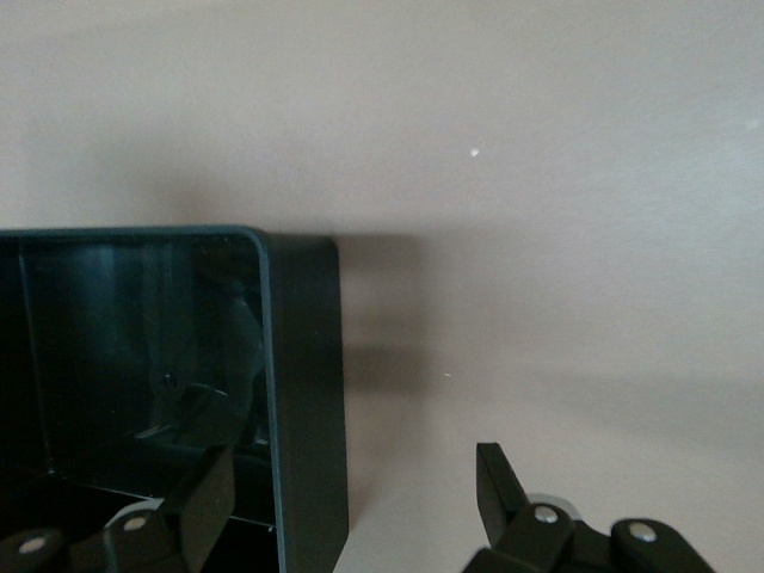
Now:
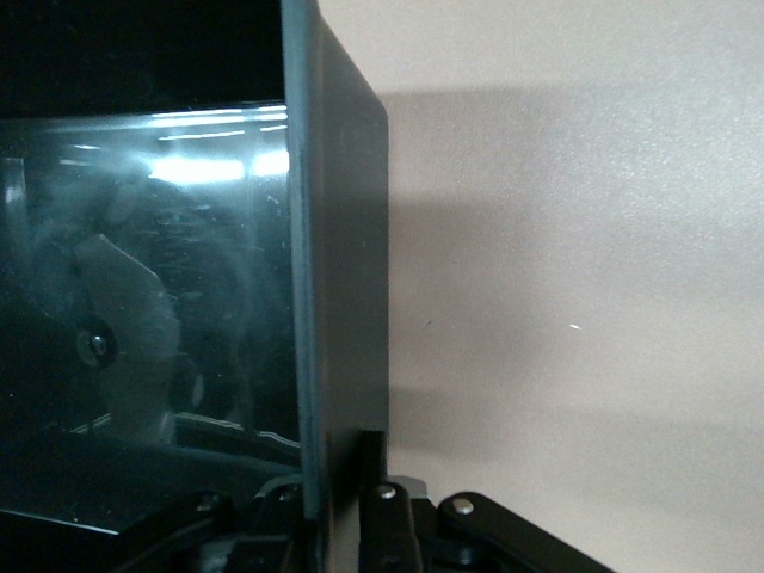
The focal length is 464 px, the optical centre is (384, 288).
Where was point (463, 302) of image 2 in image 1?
[384, 358]
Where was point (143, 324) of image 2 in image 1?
[193, 366]
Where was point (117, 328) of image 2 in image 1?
[179, 370]
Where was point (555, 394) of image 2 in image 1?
[440, 415]
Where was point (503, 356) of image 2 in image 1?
[408, 391]
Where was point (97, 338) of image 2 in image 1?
[167, 376]
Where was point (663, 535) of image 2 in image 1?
hidden
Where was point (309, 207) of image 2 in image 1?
[269, 331]
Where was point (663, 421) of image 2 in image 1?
[502, 433]
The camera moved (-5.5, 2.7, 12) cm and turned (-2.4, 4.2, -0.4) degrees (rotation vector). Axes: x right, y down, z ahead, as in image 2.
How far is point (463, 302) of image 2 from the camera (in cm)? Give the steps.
Match in image 1: (384, 358)
Lens distortion: small
With the camera's turn undone = (384, 358) rotated by (2.4, -4.2, 0.4) degrees = (350, 338)
Disparity in x = 350 − 463 = -113 px
Pixels from centre = 350 − 384 = -34 px
Depth = (focal length × move right − pixels from centre × move ahead) ÷ disparity = (464 × (-5.5) − (-34) × 12) ÷ (-113) = (-2552 − (-408)) ÷ (-113) = -2144 ÷ (-113) = 19.0 cm
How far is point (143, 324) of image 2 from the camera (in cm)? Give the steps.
Match in image 1: (193, 366)
Lens distortion: small
With the camera's turn undone = (193, 366) rotated by (2.4, -4.2, 0.4) degrees = (153, 347)
Disparity in y = 347 − 324 = 23 px
Pixels from centre = 347 − 288 = 59 px
Depth = (focal length × move down − pixels from centre × move ahead) ÷ disparity = (464 × 2.7 − 59 × 12) ÷ 23 = (1252.8 − 708) ÷ 23 = 544.8 ÷ 23 = 23.7 cm
